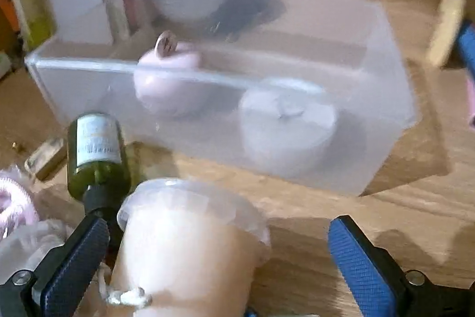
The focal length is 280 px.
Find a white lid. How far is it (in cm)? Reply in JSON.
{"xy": [180, 194], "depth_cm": 10.1}
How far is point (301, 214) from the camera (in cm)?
16.0
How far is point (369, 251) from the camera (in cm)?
7.8
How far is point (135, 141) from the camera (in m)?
0.211
